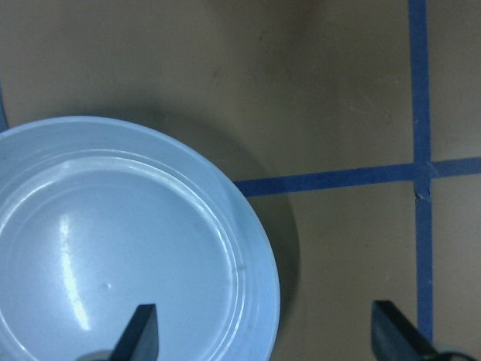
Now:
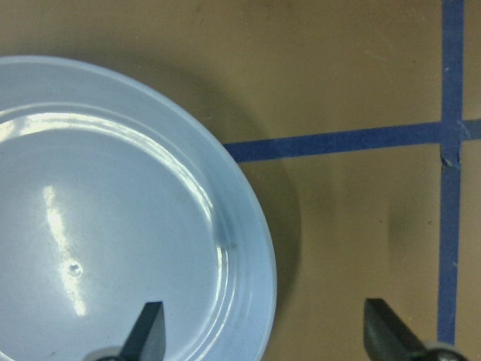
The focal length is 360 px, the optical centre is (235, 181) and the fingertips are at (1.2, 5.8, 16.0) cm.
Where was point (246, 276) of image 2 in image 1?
[254, 293]
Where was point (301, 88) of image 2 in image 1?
[298, 136]
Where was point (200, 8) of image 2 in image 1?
[217, 74]
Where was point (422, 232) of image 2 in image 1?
[401, 255]
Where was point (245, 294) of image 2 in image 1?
[252, 309]
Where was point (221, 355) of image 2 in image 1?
out of view
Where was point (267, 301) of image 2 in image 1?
[272, 314]
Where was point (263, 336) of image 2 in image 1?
[268, 345]
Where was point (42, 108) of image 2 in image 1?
[85, 153]
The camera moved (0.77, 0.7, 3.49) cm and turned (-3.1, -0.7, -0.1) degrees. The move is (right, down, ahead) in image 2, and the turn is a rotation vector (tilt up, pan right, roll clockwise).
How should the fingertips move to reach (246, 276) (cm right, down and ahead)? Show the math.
Same point in image 1: (254, 293)
Lens distortion: small
Corrected for the turn = (254, 293) rotated by (3.1, 0.7, 0.1) degrees = (258, 272)
Parallax in x = 258 - 246 = 12 px
Pixels from centre = 258 - 235 = 23 px
Depth = (focal length * move right - pixels from centre * move ahead) / parallax = (360 * 0.77 - 23 * 3.49) / 12 = (277.2 - 80.27) / 12 = 196.93 / 12 = 16.4 cm
Right of the camera = (x - centre x) * depth / focal length = (246 - 235) * 16.4 / 360 = 0.5 cm
Down from the camera = (y - centre y) * depth / focal length = (276 - 181) * 16.4 / 360 = 4.3 cm
From the fingertips = (right, down, depth) - fingertips = (0.5, 4.3, 16.4) - (1.2, 5.8, 16.0) = (-0.7, -1.5, 0.4) cm
Is that point where the fingertips would close? maybe
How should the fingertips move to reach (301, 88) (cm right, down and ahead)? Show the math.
Same point in image 1: (298, 136)
Lens distortion: small
Corrected for the turn = (298, 136) rotated by (3.1, 0.7, 0.1) degrees = (303, 116)
Parallax in y = 116 - 88 = 28 px
Pixels from centre = 116 - 181 = -65 px
Depth = (focal length * move down - pixels from centre * move ahead) / parallax = (360 * 0.7 - (-65) * 3.49) / 28 = (252 - (-226.85)) / 28 = 478.85 / 28 = 17.1 cm
Right of the camera = (x - centre x) * depth / focal length = (301 - 235) * 17.1 / 360 = 3.1 cm
Down from the camera = (y - centre y) * depth / focal length = (88 - 181) * 17.1 / 360 = -4.4 cm
From the fingertips = (right, down, depth) - fingertips = (3.1, -4.4, 17.1) - (1.2, 5.8, 16.0) = (1.9, -10.2, 1.1) cm
Is that point where the fingertips would close? no
